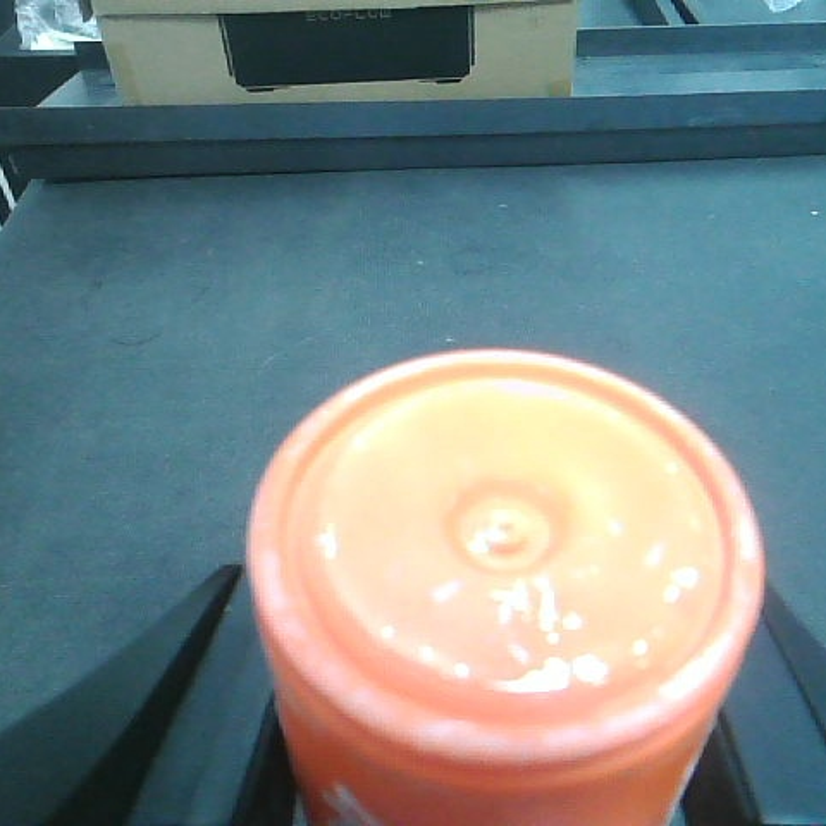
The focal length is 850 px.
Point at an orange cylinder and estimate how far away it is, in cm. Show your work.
Location: (506, 568)
Edge pixels: (253, 588), (761, 588)
Span in the image = 761 − 253 = 508 px
Physical span ≈ 5.0 cm
Depth = focal length × physical span ÷ span in the image = 850 × 5.0 ÷ 508 = 8.4 cm
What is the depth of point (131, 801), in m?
0.08
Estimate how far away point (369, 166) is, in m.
0.88
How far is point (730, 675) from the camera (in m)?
0.08
